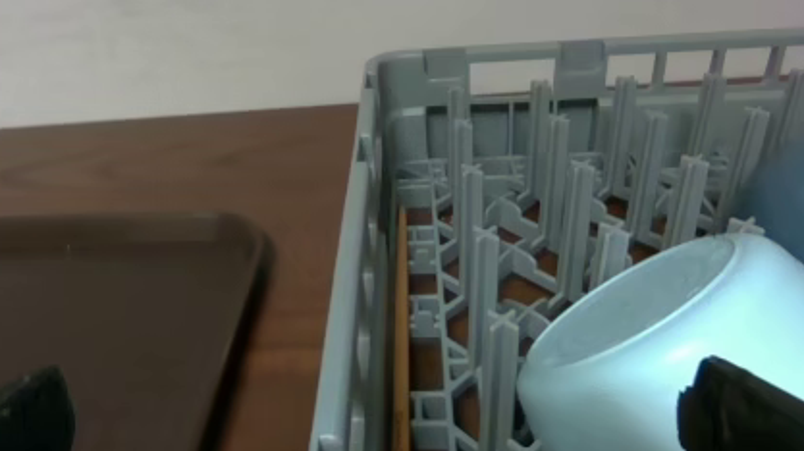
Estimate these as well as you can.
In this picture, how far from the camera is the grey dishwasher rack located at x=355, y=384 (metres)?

About 0.207 meters

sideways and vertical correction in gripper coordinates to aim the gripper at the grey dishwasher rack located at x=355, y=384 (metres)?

Left: 0.004 meters and down: 0.074 meters

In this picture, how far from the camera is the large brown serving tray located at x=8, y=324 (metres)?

About 0.371 meters

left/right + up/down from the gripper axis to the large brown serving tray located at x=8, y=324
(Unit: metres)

Left: 0.215 meters and down: 0.157 meters

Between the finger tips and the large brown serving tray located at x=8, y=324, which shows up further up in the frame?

The large brown serving tray located at x=8, y=324

